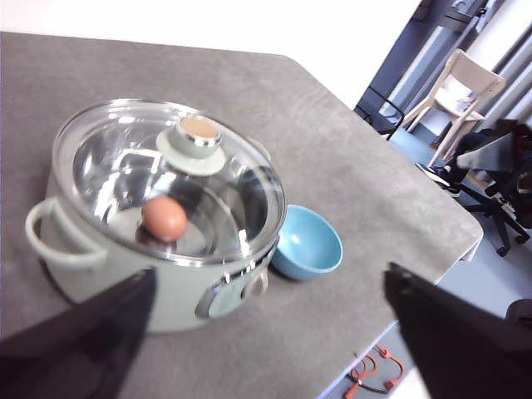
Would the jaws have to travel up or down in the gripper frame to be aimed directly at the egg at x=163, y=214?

Move the gripper down.

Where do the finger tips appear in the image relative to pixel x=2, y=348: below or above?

The finger tips appear above pixel x=2, y=348 in the image.

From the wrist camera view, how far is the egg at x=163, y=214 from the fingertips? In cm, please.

It measures 30.1cm.

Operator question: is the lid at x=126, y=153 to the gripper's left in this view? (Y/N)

Y

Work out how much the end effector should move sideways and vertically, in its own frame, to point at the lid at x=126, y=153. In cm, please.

Go 16.8cm to the left and 3.1cm down.

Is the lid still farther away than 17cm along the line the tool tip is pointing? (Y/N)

Y

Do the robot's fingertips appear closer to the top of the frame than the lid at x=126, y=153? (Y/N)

N.

